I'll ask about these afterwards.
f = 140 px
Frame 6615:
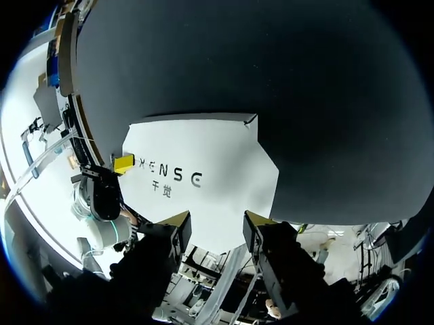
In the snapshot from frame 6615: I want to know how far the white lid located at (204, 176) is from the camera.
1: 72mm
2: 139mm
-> 2
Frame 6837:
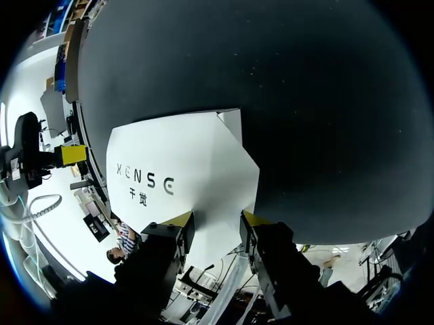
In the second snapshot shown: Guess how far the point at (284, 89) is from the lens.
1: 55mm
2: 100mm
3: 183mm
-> 2
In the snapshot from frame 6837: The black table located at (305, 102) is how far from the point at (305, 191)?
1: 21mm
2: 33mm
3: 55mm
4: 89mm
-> 4
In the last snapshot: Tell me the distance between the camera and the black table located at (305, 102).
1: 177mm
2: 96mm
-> 2
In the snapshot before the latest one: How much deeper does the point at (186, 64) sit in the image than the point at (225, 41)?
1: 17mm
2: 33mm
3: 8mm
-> 2
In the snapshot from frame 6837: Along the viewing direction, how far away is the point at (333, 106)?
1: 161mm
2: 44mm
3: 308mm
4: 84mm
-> 4
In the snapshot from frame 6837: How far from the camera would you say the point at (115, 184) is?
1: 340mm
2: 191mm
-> 2
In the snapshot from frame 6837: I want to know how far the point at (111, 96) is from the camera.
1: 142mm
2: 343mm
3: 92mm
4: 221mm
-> 4
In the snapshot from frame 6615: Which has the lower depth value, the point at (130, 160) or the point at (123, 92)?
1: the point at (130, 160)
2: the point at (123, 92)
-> 1
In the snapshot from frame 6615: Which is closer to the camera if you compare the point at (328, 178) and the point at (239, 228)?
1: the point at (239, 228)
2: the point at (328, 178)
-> 1
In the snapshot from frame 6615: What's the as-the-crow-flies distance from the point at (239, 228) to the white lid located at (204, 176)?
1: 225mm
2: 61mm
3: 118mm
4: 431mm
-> 2
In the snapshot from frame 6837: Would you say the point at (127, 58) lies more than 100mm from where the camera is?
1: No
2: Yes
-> 2
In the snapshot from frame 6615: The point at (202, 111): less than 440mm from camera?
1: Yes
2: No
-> 1
